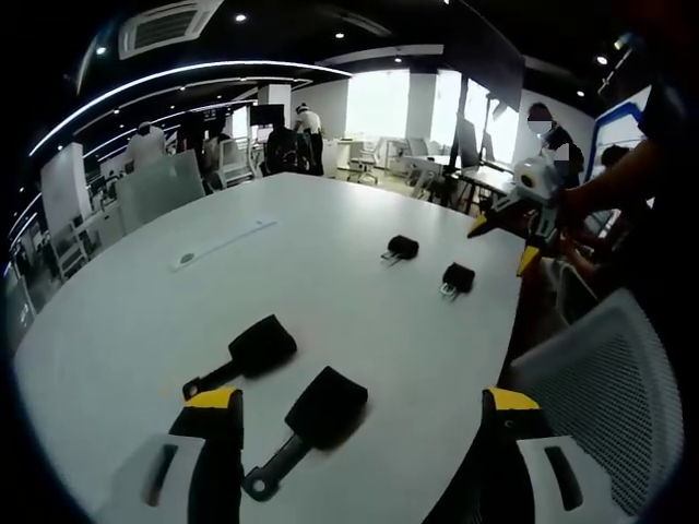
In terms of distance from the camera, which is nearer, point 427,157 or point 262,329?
point 262,329

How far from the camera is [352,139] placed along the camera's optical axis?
13.698 ft

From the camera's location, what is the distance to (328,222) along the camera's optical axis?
1.813ft

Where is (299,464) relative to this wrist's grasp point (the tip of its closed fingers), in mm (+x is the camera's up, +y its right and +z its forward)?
(-108, -59, 39)

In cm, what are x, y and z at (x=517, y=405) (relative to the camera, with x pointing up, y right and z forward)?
(-5.6, 7.0, 7.5)

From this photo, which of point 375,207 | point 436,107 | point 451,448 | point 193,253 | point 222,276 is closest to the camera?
point 451,448

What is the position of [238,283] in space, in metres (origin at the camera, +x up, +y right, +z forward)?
(-0.005, -0.208, 0.354)

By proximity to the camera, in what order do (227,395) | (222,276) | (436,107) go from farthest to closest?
(436,107) → (222,276) → (227,395)

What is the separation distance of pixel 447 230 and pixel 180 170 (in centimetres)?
114.6

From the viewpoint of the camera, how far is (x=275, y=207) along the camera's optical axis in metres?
0.637

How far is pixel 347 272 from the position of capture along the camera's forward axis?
1.272ft

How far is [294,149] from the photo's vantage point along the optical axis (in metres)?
2.363

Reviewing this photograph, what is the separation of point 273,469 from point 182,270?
0.420 m

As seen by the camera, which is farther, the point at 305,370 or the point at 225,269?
the point at 225,269

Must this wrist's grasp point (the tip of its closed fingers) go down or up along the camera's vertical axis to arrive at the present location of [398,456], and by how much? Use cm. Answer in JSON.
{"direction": "down", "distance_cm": 10.4}

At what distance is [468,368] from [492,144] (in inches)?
68.33

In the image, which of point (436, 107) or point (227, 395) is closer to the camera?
point (227, 395)

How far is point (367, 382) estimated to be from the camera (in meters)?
0.231

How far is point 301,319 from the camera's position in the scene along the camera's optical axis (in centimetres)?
30.0

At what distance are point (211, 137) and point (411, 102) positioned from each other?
3.450m

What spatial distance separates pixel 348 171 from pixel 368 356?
421.0 cm

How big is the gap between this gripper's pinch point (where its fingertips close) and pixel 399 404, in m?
0.122

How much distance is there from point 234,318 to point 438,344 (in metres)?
0.281

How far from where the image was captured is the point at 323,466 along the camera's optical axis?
0.155 metres

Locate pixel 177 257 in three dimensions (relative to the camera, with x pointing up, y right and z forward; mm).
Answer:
(54, -434, 417)

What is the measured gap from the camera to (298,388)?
22.0 centimetres

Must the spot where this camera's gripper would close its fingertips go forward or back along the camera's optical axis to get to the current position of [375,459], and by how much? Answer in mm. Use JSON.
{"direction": "forward", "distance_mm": 48}
